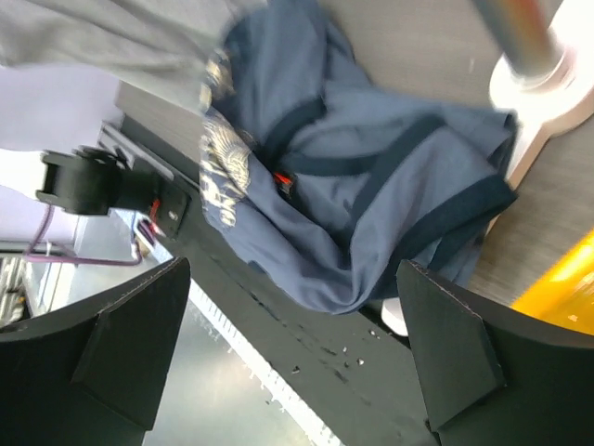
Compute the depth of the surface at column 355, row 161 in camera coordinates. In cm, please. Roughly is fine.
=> around 27 centimeters
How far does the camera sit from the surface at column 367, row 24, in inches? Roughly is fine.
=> around 13 inches
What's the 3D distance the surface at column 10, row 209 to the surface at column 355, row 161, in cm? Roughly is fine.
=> around 75 centimeters
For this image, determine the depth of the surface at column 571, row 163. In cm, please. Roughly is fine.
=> around 22 centimeters
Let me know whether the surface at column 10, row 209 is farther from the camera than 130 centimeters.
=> nope
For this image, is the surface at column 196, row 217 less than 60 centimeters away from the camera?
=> yep
